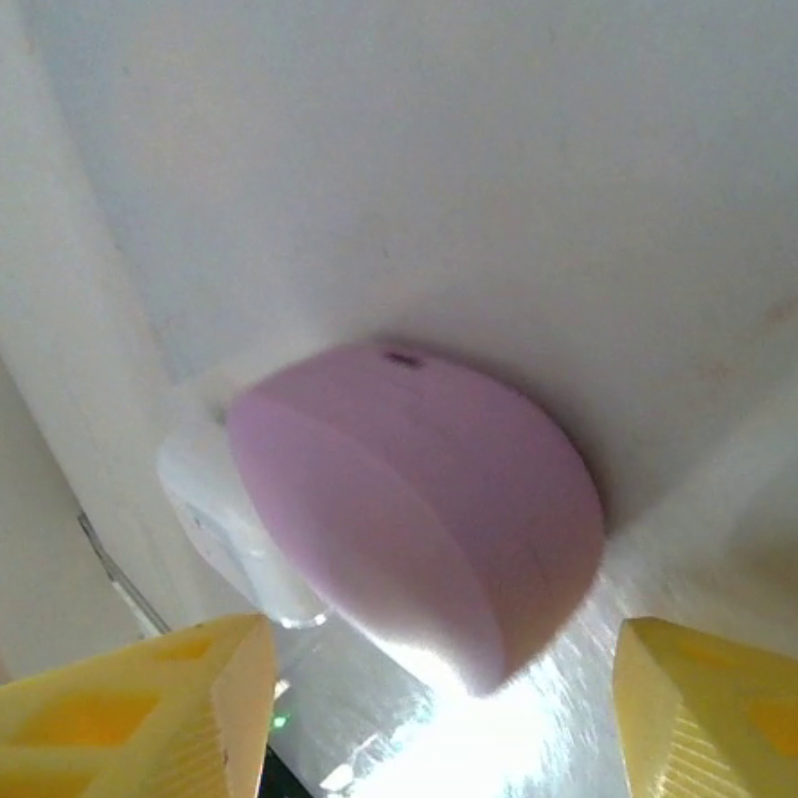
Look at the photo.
* **claw alignment to the closed pink charging case @ (421, 505):** 0.3 centimetres left, 2.8 centimetres up
